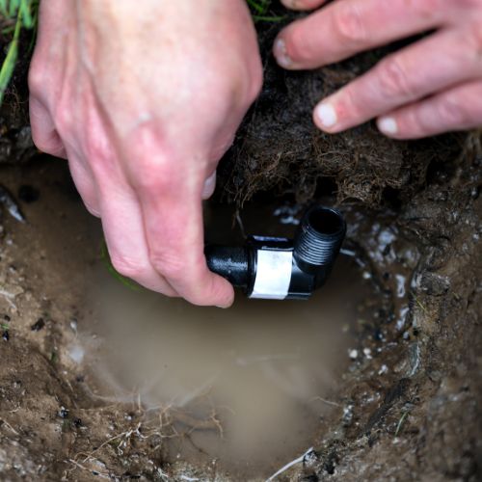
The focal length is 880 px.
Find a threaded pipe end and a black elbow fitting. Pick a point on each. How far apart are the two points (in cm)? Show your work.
Threaded pipe end: pixel (319, 237), depth ≈ 36.7 cm
Black elbow fitting: pixel (283, 258), depth ≈ 38.3 cm
Gap across the image ≈ 1.7 cm
Depth gap = 38.3 - 36.7 = 1.6 cm
Distance = √(gap across the image² + depth gap²) = √(1.7² + 1.6²) = 2.3 cm
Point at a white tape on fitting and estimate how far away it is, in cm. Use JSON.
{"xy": [273, 275], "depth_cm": 38.4}
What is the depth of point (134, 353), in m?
0.43
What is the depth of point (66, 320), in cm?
42.9
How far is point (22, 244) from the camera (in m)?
0.44
